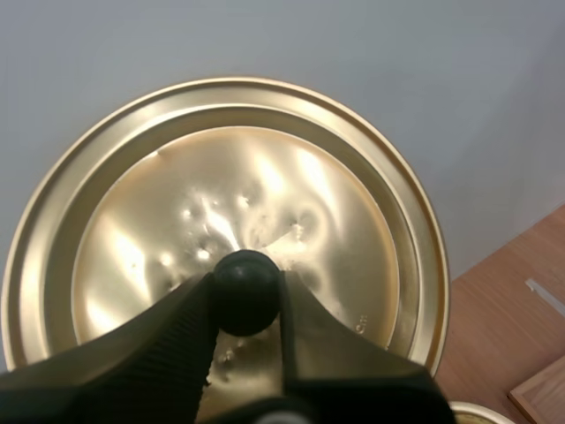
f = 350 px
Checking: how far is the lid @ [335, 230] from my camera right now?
14.9 cm.
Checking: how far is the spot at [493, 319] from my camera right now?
46.0 cm.
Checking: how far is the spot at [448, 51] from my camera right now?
22.7 cm.
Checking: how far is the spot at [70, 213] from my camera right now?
13.6 cm.
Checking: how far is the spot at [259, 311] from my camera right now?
12.1 cm.
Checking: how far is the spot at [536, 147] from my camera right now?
36.0 cm.
